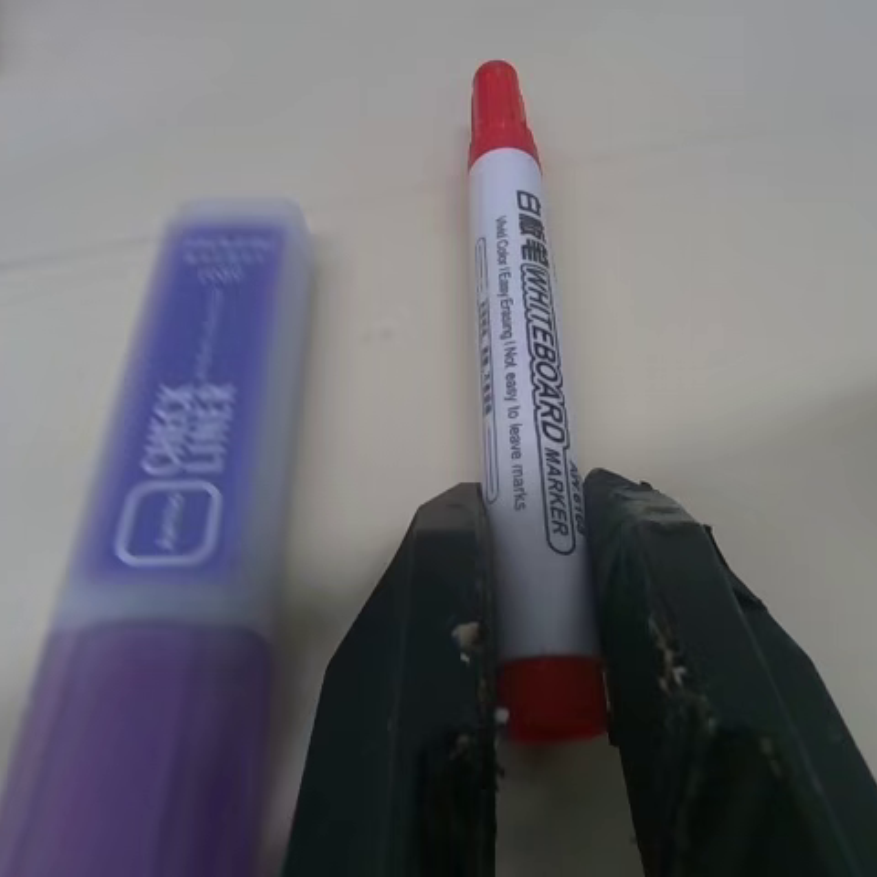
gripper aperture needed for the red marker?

12 millimeters.

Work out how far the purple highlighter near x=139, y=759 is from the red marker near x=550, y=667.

46 millimeters.

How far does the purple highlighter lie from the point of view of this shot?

76 millimeters.

